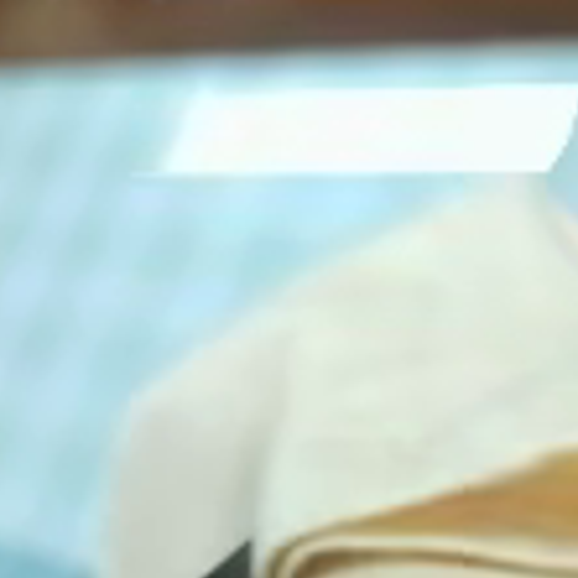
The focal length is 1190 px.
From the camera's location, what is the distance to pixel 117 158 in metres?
0.818

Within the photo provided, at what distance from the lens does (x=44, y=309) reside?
775 millimetres

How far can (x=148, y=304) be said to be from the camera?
0.731 metres

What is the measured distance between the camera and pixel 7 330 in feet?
2.569

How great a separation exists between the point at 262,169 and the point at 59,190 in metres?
0.167

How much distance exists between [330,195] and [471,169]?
0.089m

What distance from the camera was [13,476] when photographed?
71.4 centimetres

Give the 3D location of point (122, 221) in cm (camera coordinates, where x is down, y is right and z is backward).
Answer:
(-4.4, -10.9, -78.2)

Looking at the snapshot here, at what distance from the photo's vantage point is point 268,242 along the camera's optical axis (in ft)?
2.317

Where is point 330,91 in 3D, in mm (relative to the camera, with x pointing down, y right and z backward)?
(-124, 26, -748)

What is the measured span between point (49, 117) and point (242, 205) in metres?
0.216

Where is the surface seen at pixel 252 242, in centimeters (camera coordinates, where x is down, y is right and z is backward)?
(-2.8, -2.2, -71.3)

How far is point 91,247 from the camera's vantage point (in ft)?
2.568

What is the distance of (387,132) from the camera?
2.307 ft

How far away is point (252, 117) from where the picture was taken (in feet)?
2.521

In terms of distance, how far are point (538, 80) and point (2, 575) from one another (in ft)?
1.346
